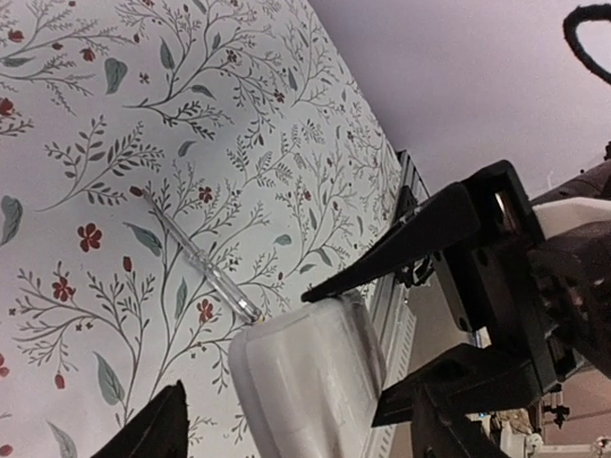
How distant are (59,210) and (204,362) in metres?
0.14

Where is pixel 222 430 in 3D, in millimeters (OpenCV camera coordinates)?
(-57, 141, 241)

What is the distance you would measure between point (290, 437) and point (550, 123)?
0.75 metres

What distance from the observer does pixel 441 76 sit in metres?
0.63

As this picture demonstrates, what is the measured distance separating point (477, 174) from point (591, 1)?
61.7 cm

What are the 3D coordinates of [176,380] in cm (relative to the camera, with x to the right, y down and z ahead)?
(-8.2, 9.7, 22.5)

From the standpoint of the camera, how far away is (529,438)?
835mm

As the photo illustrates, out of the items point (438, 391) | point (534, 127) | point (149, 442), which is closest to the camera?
point (149, 442)

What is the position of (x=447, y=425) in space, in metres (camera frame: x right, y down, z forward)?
(0.031, 0.043, 0.073)

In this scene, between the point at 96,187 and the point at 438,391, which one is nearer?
the point at 438,391

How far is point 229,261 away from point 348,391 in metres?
0.20

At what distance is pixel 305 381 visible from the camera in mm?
91

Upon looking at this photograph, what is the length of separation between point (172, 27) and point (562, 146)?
70.7 cm

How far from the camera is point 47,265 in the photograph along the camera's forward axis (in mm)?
176

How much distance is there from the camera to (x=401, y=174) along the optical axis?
699 millimetres

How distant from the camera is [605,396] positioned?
2.59 m

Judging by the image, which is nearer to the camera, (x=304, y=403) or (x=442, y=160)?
(x=304, y=403)

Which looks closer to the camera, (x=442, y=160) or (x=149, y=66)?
(x=149, y=66)

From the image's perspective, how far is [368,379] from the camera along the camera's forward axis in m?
0.14

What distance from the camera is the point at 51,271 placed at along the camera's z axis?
17.7 centimetres

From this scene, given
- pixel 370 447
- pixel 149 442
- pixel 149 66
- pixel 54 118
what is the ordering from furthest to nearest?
1. pixel 370 447
2. pixel 149 66
3. pixel 54 118
4. pixel 149 442

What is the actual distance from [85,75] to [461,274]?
0.26 meters

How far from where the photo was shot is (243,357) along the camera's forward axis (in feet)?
0.28
